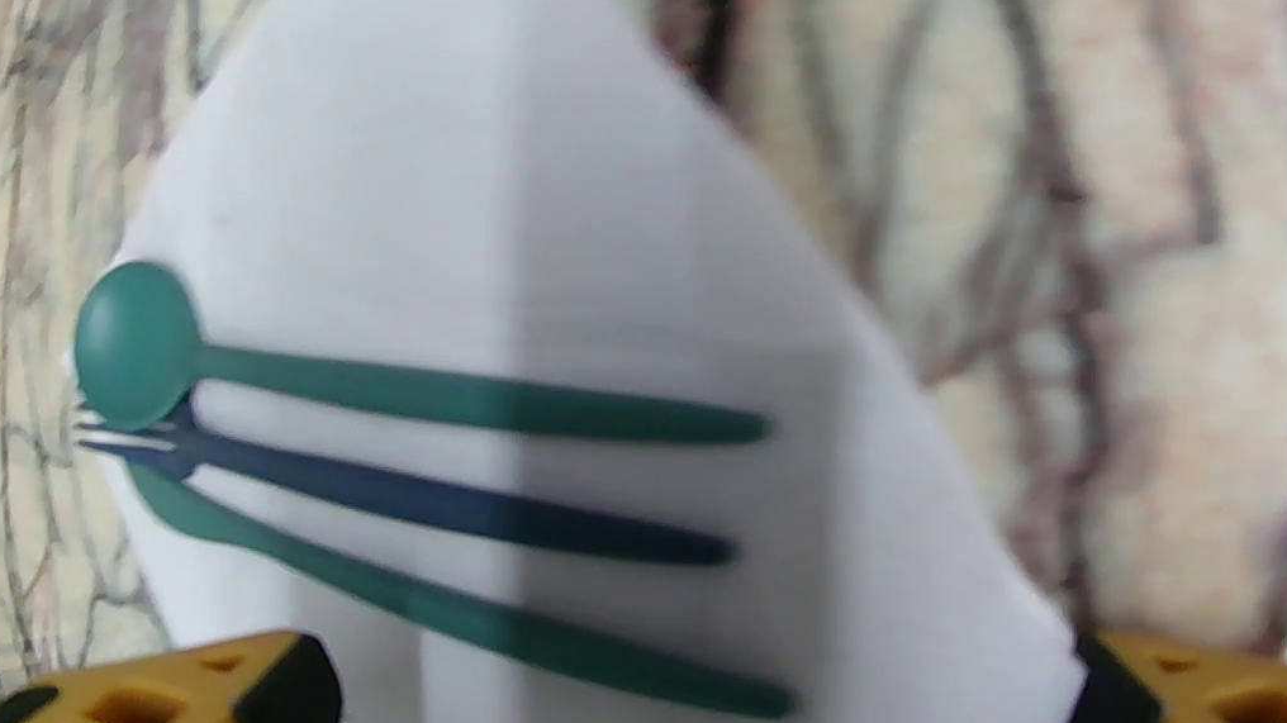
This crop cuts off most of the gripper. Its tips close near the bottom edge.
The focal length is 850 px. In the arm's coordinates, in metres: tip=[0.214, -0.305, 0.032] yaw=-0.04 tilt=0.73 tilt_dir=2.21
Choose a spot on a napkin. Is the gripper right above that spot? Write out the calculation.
Napkin: at (473, 158)
Going straight down, the gripper lands at: (735, 613)
Error right in the image ≈ -0.046 m
Error up in the image ≈ 0.067 m
Image right, in the arm's axes = (cos(yaw), sin(yaw)) = (cos(-0.04), sin(-0.04)) = (0.999, -0.040)
Image up, in the arm's axes = (-sin(yaw), cos(yaw)) = (0.040, 0.999)
Move = error right * image right + error up * image up = -0.046 * (0.999, -0.040) + 0.067 * (0.040, 0.999) = (-0.043, 0.069) m
Goal = tip + move = (0.214, -0.305) + (-0.043, 0.069) = (0.171, -0.236) m
Length of the move = sqrt((-0.043)^2 + 0.069^2) = 0.081 m
Lined up (within 0.02 m)? 0.081 >= 0.02, so no
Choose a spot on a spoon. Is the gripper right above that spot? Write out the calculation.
Spoon: at (136, 343)
Going straight down, the gripper lands at: (735, 613)
Error right in the image ≈ -0.138 m
Error up in the image ≈ 0.034 m
Image right, in the arm's axes = (cos(yaw), sin(yaw)) = (cos(-0.04), sin(-0.04)) = (0.999, -0.040)
Image up, in the arm's axes = (-sin(yaw), cos(yaw)) = (0.040, 0.999)
Move = error right * image right + error up * image up = -0.138 * (0.999, -0.040) + 0.034 * (0.040, 0.999) = (-0.137, 0.039) m
Goal = tip + move = (0.214, -0.305) + (-0.137, 0.039) = (0.077, -0.266) m
Length of the move = sqrt((-0.137)^2 + 0.039^2) = 0.142 m
Lined up (within 0.02 m)? 0.142 >= 0.02, so no
